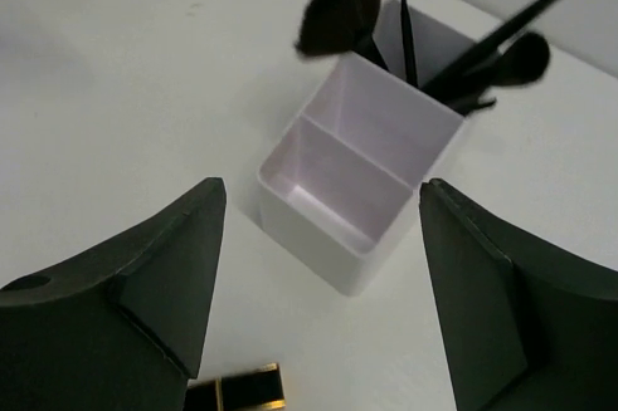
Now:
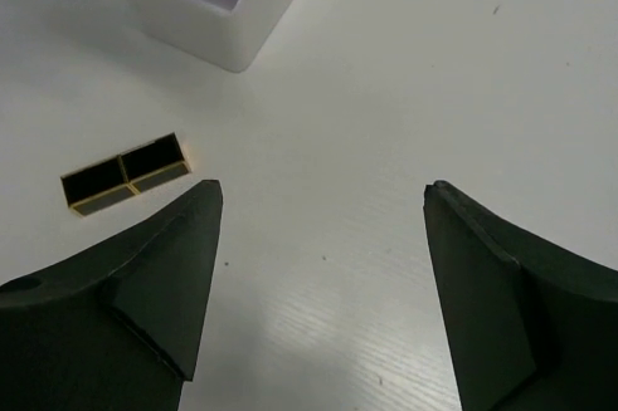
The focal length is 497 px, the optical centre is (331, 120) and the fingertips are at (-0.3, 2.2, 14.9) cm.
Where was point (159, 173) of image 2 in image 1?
out of view
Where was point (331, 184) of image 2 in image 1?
out of view
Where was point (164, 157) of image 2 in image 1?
[262, 395]
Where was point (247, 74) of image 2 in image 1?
[359, 299]
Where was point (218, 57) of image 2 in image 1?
[335, 279]
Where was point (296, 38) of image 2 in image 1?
[414, 268]
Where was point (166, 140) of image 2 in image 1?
[268, 373]
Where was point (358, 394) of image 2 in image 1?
out of view
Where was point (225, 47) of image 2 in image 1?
[350, 277]
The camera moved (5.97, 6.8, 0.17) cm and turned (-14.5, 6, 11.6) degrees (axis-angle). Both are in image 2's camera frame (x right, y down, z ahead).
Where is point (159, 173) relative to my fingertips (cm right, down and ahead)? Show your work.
Same point in image 1: out of view, so can't triangulate
Depth by eye ≈ 31.0 cm
Right of the camera = (x − centre x) × depth ÷ focal length = (159 − 331) × 31.0 ÷ 497 = -10.7 cm
Down from the camera = (y − centre y) × depth ÷ focal length = (173 − 120) × 31.0 ÷ 497 = 3.3 cm
Offset = (right, down, depth) − fingertips = (-10.7, 3.3, 31.0) − (-0.3, 2.2, 14.9) = (-10.4, 1.1, 16.1) cm
If I closed now, would that point be between the fingertips? no
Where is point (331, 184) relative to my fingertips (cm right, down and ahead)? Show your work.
Same point in image 1: out of view, so can't triangulate
Depth by eye ≈ 33.3 cm
Right of the camera = (x − centre x) × depth ÷ focal length = (331 − 331) × 33.3 ÷ 497 = 0.0 cm
Down from the camera = (y − centre y) × depth ÷ focal length = (184 − 120) × 33.3 ÷ 497 = 4.3 cm
Offset = (right, down, depth) − fingertips = (0.0, 4.3, 33.3) − (-0.3, 2.2, 14.9) = (0.3, 2.1, 18.4) cm
If I closed now, would that point be between the fingertips? no
